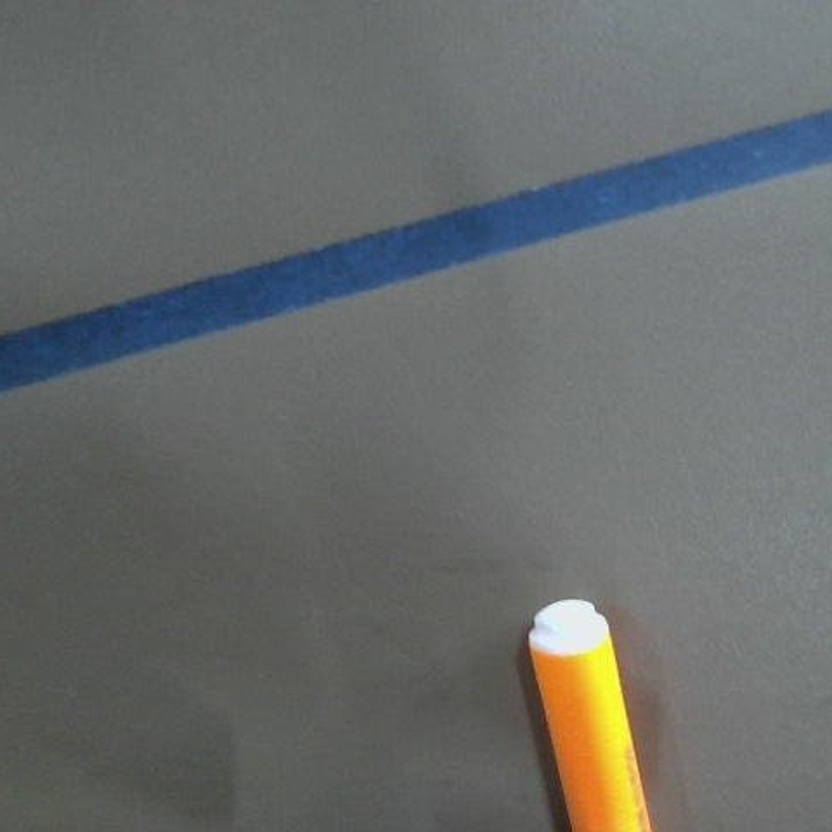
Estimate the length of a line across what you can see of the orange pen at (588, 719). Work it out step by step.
True size ≈ 1.6 cm
Edges: (549, 728), (626, 711)
Size in the image = √((626 - 549)² + (728 - 711)²) = 79 px
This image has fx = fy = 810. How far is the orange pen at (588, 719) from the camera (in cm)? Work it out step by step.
Distance from the camera = focal length · true size / size in the image = 810 · 1.6 / 79 = 16.4 cm
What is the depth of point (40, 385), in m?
0.153
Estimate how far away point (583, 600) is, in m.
0.167
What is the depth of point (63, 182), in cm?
15.0
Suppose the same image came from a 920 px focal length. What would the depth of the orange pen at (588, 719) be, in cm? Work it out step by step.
Distance from the camera = focal length · true size / size in the image = 920 · 1.6 / 79 = 18.6 cm
